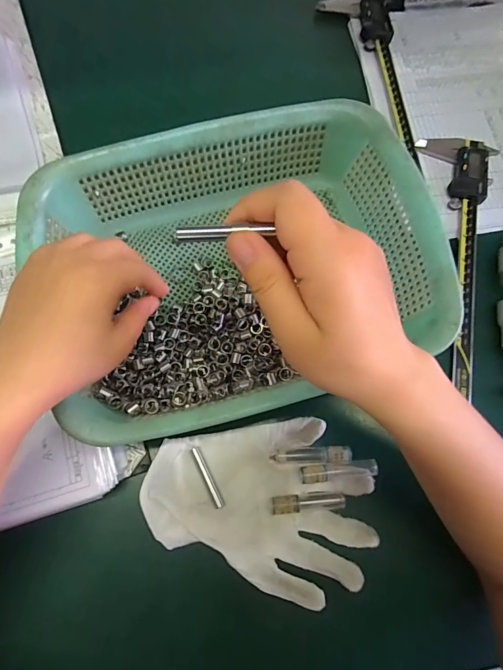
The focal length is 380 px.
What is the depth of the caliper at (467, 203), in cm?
36.6
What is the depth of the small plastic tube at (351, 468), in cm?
30.2
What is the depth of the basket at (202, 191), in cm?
30.7
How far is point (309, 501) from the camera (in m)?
0.29
